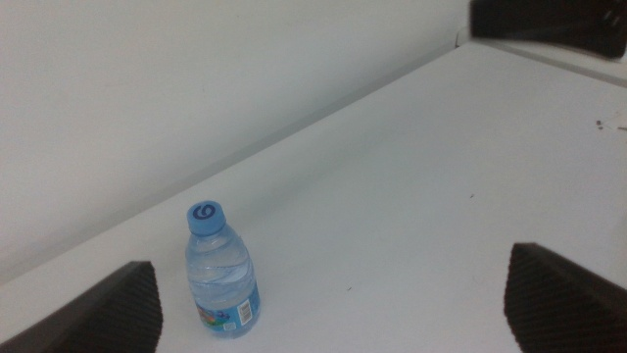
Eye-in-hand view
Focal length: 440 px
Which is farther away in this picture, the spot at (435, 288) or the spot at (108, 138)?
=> The spot at (108, 138).
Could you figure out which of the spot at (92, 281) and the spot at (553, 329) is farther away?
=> The spot at (92, 281).
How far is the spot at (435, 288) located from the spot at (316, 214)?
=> About 18.2 cm.
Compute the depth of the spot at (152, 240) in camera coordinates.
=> About 58.5 cm.
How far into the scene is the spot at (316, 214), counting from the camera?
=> About 59.7 cm.
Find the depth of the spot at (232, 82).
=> About 68.6 cm.
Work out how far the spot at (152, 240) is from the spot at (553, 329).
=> About 57.0 cm.
